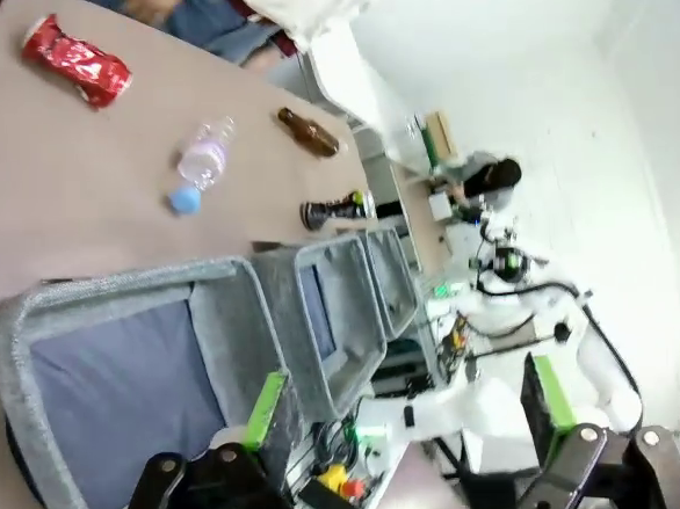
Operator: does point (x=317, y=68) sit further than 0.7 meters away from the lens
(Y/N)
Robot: Y
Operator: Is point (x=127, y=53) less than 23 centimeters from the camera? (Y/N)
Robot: N
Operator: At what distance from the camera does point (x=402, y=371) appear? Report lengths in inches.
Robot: About 87.6 inches from the camera.
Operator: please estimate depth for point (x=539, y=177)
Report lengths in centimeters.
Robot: The camera is 320.7 centimeters from point (x=539, y=177).
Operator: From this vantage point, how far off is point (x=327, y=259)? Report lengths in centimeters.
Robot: It's roughly 74.9 centimeters from the lens.
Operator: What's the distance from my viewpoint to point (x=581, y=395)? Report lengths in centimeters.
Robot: 316.2 centimeters, roughly.
